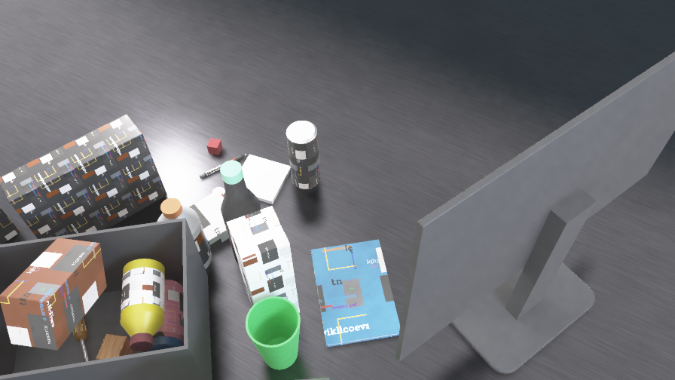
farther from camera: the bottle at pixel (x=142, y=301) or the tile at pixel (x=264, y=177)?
The tile.
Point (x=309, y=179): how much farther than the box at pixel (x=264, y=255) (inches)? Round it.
Around 12 inches.
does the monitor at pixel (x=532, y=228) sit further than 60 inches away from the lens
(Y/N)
N.
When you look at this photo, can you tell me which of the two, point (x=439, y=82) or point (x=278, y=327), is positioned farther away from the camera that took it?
Point (x=439, y=82).
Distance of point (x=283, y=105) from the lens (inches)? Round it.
Around 49 inches.
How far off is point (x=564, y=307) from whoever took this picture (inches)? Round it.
Around 37 inches.
